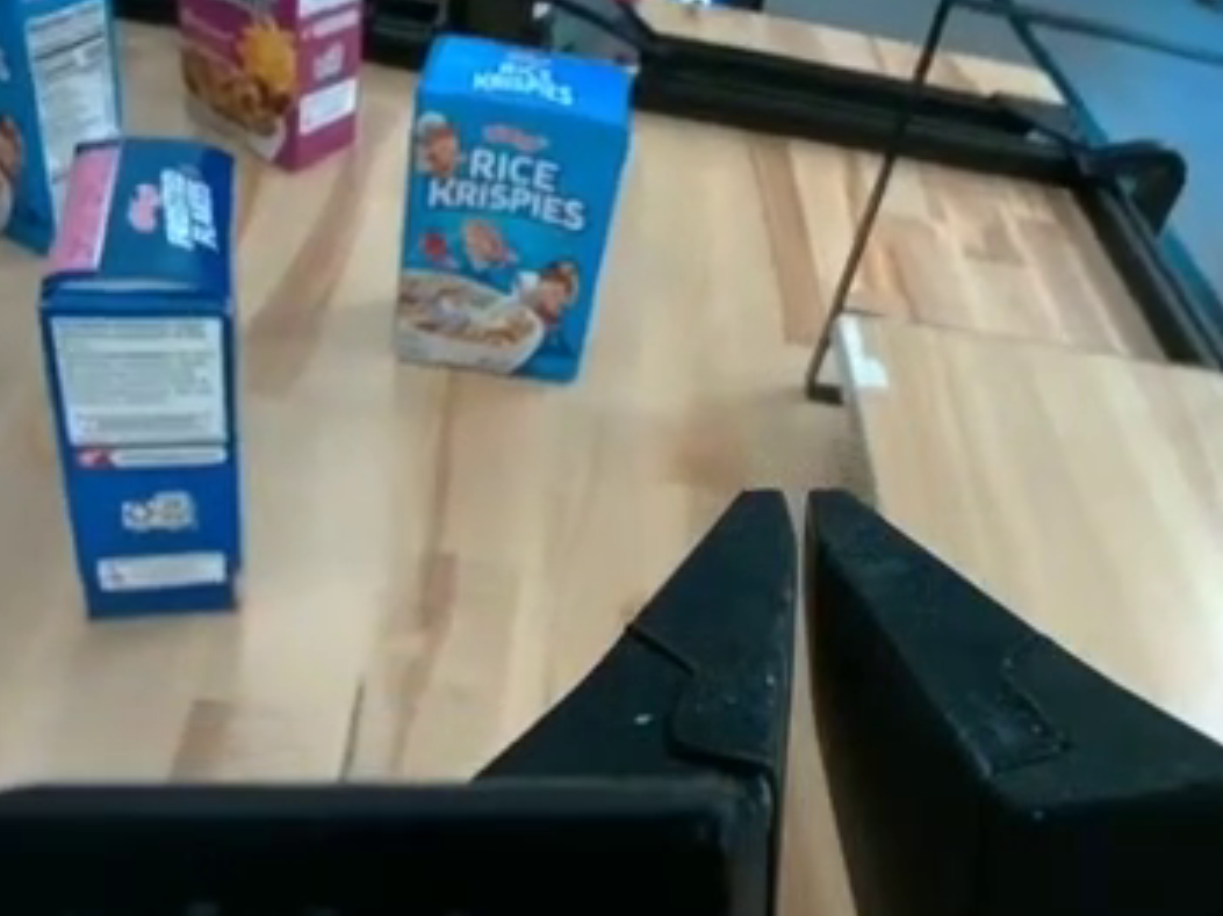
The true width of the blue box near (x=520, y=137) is 0.070 m.
